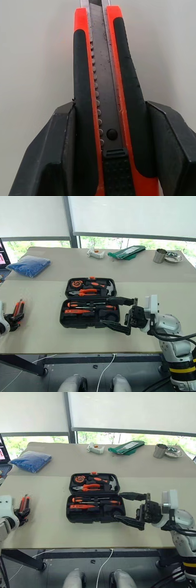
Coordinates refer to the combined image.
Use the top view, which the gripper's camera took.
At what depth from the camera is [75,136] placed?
0.250 feet

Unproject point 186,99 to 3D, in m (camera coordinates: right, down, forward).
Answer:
(0.047, 0.000, 0.104)

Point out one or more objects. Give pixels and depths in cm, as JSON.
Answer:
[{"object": "utility knife", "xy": [102, 88], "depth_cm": 9.2}]

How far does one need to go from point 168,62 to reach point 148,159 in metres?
0.061

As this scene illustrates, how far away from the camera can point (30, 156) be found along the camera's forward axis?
0.199 feet

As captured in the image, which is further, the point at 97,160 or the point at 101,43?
the point at 101,43

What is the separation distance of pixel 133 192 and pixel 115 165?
11mm

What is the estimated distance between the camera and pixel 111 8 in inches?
4.21

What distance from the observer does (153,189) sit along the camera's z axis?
2.79 inches

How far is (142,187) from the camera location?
7.1 centimetres

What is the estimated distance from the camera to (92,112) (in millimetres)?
80

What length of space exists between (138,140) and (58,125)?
0.104 ft

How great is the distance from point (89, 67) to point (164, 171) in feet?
0.177

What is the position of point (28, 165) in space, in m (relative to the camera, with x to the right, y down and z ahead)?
(-0.021, 0.021, 0.058)

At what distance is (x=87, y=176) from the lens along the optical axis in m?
0.071

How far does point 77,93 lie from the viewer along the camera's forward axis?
0.278 ft

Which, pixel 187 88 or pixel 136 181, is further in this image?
pixel 187 88

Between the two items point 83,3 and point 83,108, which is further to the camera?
point 83,3
